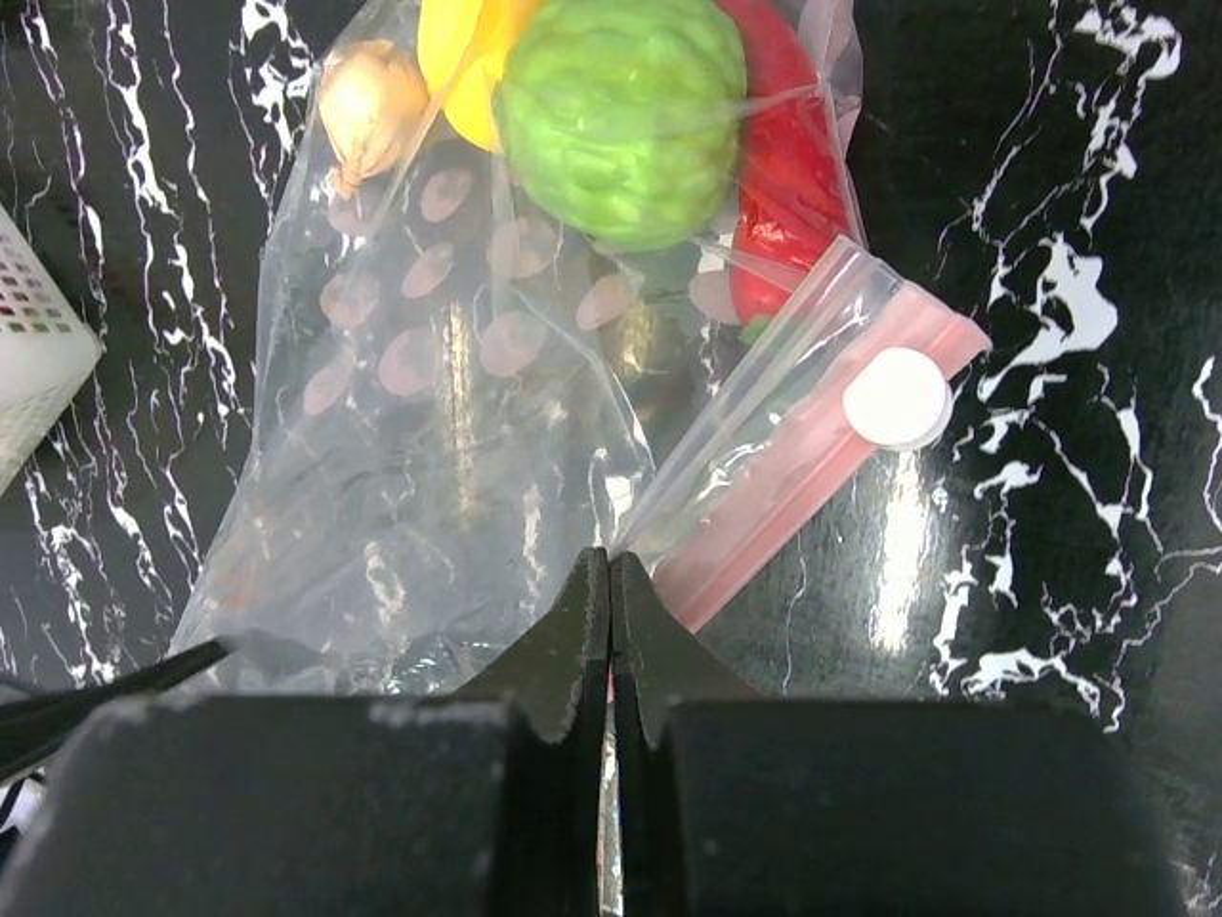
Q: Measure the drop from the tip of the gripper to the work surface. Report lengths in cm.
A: 16.9 cm
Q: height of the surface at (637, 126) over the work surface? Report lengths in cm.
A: 9.6 cm
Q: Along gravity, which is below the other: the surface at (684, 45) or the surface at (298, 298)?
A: the surface at (298, 298)
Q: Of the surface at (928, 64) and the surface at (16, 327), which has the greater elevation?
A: the surface at (16, 327)
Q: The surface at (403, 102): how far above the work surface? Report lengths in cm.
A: 3.1 cm
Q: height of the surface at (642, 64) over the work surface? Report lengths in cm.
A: 9.2 cm
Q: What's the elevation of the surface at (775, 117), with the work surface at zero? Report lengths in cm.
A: 6.0 cm
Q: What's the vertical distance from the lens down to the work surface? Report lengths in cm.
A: 29.4 cm
